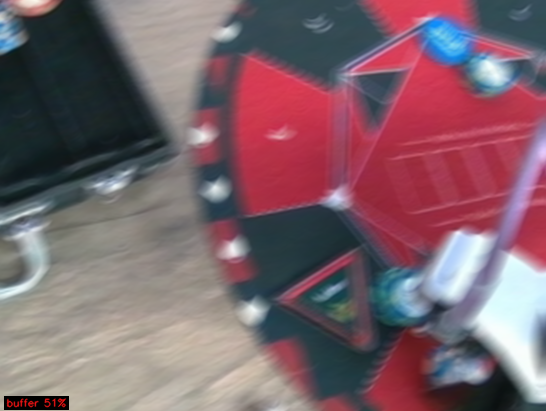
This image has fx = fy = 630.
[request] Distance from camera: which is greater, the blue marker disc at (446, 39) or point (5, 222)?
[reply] the blue marker disc at (446, 39)
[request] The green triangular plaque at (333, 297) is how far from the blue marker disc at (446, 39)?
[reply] 0.264 meters
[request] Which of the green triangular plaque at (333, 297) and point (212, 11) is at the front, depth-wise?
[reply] the green triangular plaque at (333, 297)
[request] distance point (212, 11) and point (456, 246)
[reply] 0.279 meters
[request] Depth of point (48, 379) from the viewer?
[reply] 0.344 meters
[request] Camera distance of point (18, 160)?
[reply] 0.376 meters
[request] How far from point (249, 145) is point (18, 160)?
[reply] 0.153 meters
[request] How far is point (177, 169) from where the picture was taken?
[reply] 0.419 meters
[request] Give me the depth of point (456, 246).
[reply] 0.307 meters
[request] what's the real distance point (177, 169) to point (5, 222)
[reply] 0.119 meters
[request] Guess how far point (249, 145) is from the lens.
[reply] 0.441 meters
